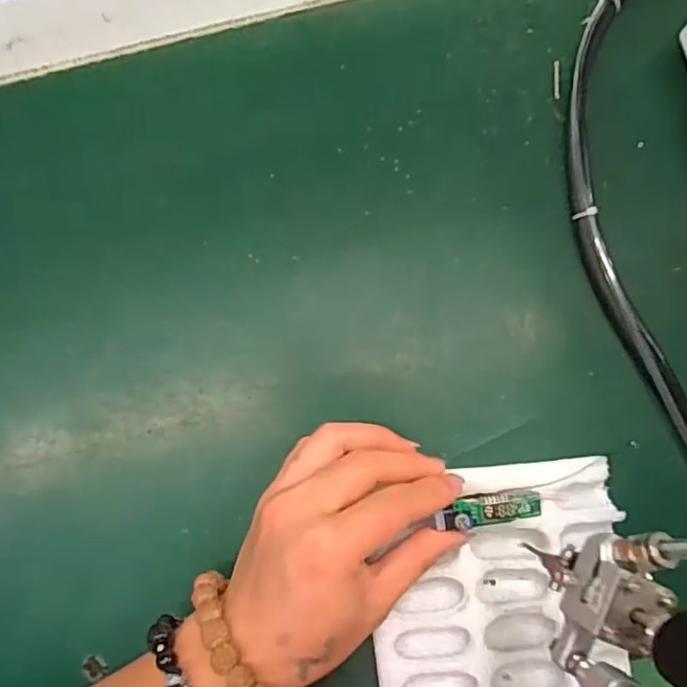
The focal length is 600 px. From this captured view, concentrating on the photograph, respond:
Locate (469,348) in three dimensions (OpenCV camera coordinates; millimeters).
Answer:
(70, 3, 338)

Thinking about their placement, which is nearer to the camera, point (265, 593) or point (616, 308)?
point (265, 593)

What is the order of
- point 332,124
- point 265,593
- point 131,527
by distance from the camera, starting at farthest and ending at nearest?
point 332,124, point 131,527, point 265,593

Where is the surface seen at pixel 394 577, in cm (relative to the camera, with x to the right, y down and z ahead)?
(2.4, 11.1, 27.8)

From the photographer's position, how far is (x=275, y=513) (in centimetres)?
26.0

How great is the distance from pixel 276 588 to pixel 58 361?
178mm

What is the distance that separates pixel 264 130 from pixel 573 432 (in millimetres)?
242

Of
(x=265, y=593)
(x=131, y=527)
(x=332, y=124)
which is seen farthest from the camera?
(x=332, y=124)

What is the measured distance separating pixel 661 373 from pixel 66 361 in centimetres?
32.8

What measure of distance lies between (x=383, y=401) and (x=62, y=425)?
7.12 inches

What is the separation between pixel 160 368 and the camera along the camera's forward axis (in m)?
0.328

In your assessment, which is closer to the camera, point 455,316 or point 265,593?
point 265,593

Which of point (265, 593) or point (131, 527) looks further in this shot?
point (131, 527)

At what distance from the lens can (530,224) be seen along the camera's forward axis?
1.128 ft

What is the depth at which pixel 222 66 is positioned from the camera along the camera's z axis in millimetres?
343

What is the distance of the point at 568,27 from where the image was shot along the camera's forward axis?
358 mm

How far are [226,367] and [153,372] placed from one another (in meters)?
0.041

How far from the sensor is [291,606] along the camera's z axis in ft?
0.811

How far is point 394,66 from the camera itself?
0.350 m

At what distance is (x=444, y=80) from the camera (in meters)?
0.350

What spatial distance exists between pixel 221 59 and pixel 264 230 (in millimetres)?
101

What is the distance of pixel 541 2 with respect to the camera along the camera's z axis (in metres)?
0.360

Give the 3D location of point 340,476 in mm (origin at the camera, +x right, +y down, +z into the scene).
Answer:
(-1, 62, 277)
